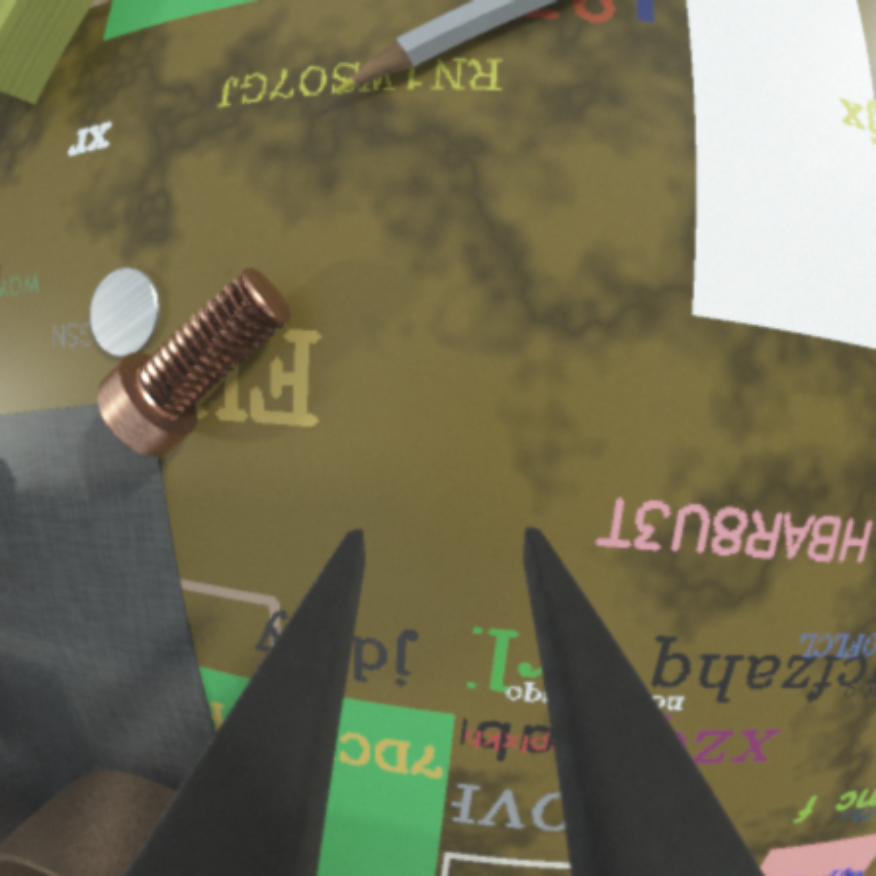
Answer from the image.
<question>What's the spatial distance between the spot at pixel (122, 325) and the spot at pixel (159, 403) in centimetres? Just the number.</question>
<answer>3.4</answer>
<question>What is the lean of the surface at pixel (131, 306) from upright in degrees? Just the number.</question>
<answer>90</answer>
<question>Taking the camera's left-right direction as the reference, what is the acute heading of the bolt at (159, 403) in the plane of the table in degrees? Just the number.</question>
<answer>35</answer>
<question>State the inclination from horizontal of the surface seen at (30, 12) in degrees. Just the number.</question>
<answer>90</answer>
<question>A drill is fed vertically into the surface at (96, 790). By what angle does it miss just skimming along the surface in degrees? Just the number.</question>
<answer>6</answer>
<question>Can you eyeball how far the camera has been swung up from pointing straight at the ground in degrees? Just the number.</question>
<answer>12</answer>
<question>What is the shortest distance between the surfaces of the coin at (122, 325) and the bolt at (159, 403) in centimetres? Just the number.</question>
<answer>0.7</answer>
